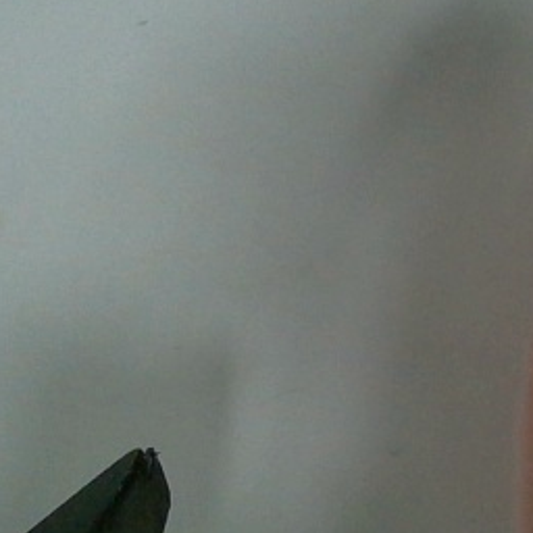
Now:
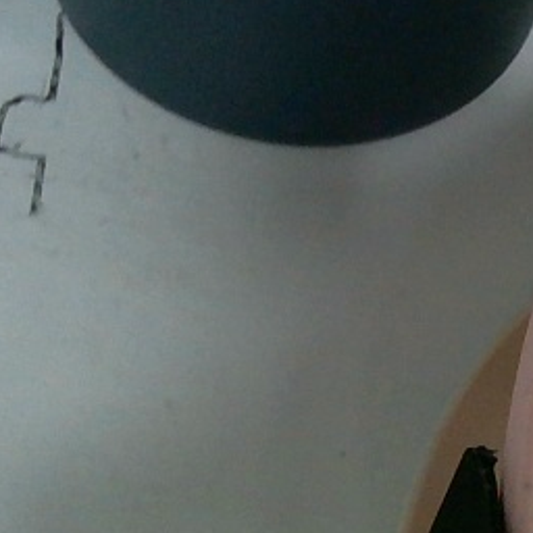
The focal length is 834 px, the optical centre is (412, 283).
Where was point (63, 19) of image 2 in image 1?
out of view
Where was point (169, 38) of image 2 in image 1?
out of view
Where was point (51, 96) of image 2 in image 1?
out of view
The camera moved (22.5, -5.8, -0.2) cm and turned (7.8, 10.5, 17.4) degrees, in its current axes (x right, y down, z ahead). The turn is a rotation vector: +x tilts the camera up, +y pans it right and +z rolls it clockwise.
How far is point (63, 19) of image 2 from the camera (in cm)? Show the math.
Same point in image 1: out of view, so can't triangulate
Estimated depth ~ 25.4 cm
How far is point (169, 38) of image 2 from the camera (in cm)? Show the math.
Same point in image 1: out of view, so can't triangulate
Estimated depth ~ 20.7 cm
